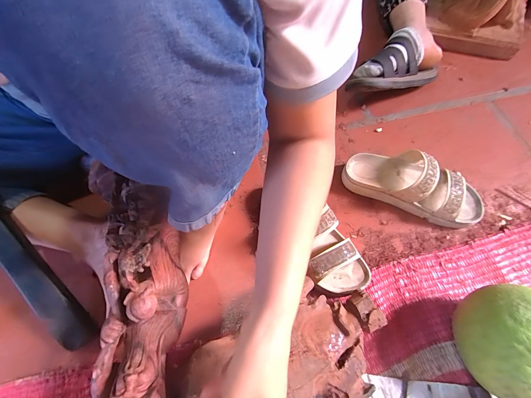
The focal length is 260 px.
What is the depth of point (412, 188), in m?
0.421
